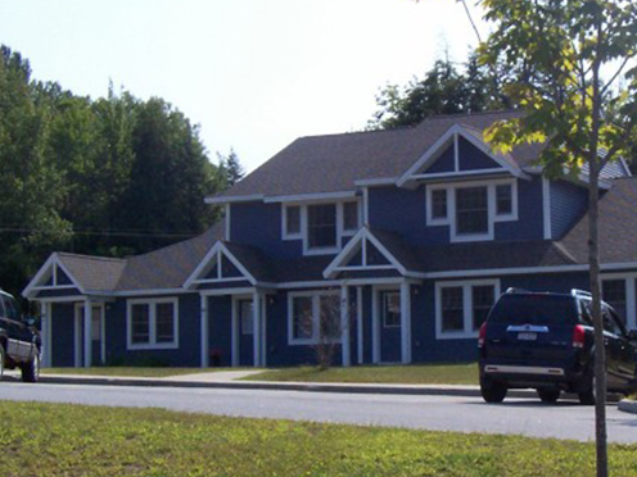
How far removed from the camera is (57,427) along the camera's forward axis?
1385 cm

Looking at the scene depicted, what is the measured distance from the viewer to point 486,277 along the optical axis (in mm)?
39627

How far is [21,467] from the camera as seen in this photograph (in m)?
12.4

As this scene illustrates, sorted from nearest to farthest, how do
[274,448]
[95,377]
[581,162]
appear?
1. [581,162]
2. [274,448]
3. [95,377]

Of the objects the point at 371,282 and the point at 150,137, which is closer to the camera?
the point at 371,282

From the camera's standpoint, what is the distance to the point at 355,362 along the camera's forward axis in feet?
135

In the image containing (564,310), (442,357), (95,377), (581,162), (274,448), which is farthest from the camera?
(442,357)

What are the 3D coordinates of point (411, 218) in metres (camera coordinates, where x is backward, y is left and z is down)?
(-41.40, -2.85, -0.61)

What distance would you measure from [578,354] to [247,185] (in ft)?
81.3

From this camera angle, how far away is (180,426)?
46.3ft

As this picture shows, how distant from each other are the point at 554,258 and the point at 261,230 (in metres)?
10.7

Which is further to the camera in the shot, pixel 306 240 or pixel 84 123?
pixel 84 123

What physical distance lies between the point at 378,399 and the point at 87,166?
52.3 metres

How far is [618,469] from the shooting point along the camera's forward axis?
1106 cm

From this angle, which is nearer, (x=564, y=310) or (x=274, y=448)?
(x=274, y=448)

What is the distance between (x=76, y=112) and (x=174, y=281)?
118 feet

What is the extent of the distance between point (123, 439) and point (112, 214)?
204 ft

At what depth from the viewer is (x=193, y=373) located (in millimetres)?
36069

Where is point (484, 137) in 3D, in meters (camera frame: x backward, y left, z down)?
(-10.98, -1.35, -0.82)

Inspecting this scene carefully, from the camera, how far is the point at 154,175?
7506 centimetres

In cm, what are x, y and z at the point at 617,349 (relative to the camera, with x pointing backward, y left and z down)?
(-2295, -508, 189)

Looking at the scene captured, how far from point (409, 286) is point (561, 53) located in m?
30.2

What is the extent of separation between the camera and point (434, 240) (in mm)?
40923
